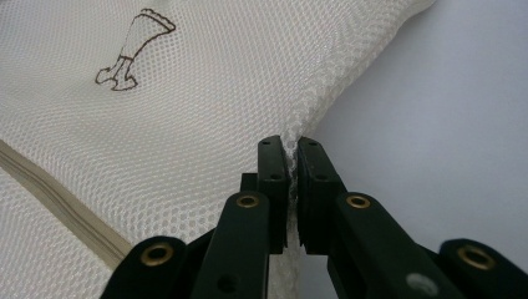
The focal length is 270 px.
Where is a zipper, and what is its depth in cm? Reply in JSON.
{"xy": [108, 246], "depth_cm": 11.4}
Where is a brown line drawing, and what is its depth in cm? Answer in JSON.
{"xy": [148, 20], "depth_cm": 21.7}
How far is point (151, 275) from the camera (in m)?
0.052
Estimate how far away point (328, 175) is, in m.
0.077
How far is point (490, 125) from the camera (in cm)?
13.6
